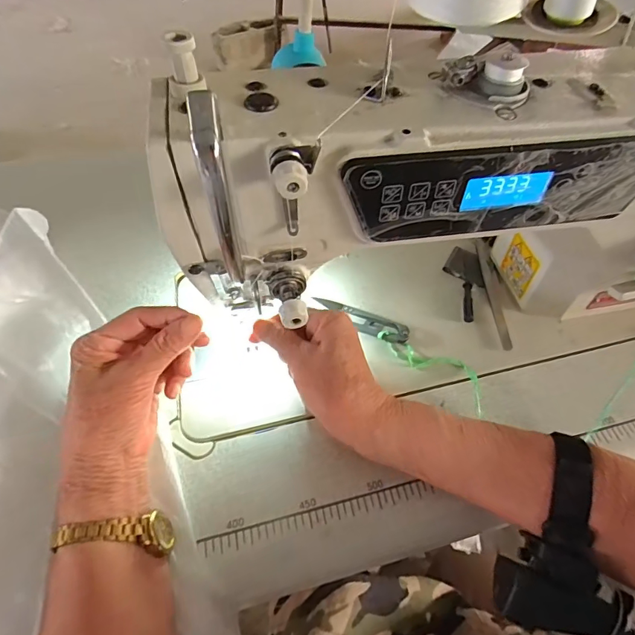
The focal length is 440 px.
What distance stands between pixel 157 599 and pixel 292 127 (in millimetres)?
276

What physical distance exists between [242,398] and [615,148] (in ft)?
1.037

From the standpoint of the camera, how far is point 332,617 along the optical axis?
0.442 metres

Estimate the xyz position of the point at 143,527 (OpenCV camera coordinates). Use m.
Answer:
(-0.103, 0.126, 0.287)

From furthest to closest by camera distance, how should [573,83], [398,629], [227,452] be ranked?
1. [398,629]
2. [227,452]
3. [573,83]

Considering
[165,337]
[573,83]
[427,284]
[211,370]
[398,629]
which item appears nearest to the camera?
[573,83]

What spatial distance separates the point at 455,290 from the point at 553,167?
19.3 cm

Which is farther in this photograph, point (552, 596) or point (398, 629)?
point (398, 629)

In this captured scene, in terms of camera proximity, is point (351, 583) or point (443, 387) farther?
point (351, 583)

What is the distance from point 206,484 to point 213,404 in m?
0.061

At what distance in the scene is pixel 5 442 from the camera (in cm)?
30.8

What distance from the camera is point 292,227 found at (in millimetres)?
245

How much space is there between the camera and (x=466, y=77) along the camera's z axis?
23.0cm

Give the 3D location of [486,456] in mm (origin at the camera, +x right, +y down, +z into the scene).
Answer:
(108, 87, 274)

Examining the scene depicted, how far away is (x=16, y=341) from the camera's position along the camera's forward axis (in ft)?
1.091

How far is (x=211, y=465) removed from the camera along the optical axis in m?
0.338

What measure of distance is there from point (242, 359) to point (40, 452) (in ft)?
0.485

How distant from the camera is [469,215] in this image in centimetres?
25.9

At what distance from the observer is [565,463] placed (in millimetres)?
266

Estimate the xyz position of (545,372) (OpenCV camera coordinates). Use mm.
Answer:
(204, 48, 374)

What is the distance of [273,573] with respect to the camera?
304 mm

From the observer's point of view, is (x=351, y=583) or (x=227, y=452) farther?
(x=351, y=583)

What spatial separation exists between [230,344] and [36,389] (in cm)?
13.8
